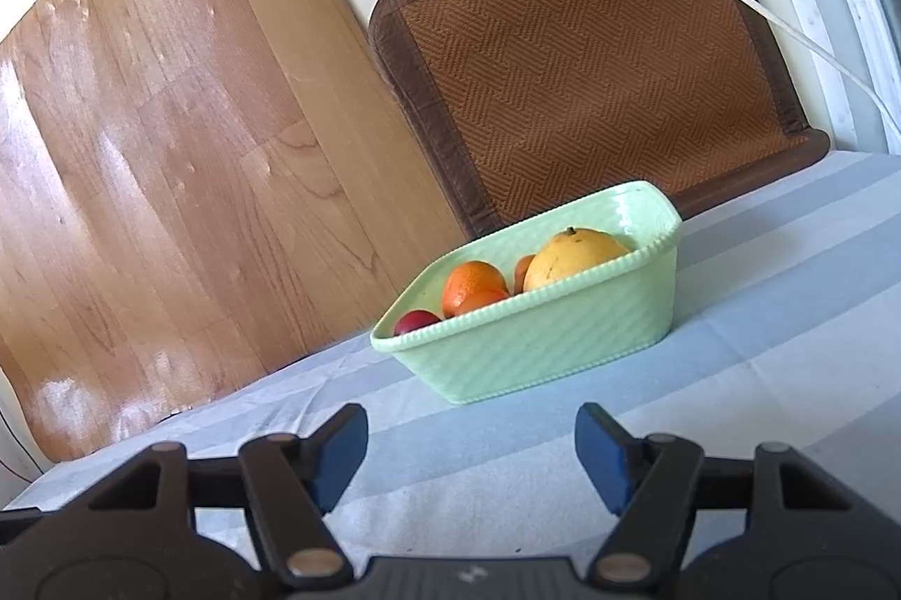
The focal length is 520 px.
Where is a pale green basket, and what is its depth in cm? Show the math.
Location: (611, 310)
Edge pixels: (396, 356), (676, 248)
Apparent span = sqrt((676 - 396)^2 + (356 - 248)^2) = 300 px
True span: about 14.4 cm
Depth = focal length * true span / apparent span = 520 * 14.4 / 300 = 25.0 cm
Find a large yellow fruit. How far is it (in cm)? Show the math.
Location: (572, 250)
Edge pixels: (528, 268), (611, 235)
Apparent span = sqrt((611 - 528)^2 + (268 - 235)^2) = 89 px
True span: about 4.5 cm
Depth = focal length * true span / apparent span = 520 * 4.5 / 89 = 26.3 cm
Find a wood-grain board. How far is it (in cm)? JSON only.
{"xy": [179, 187], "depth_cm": 50.0}
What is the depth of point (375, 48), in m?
0.432
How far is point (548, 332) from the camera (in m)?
0.238
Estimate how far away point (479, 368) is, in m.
0.256
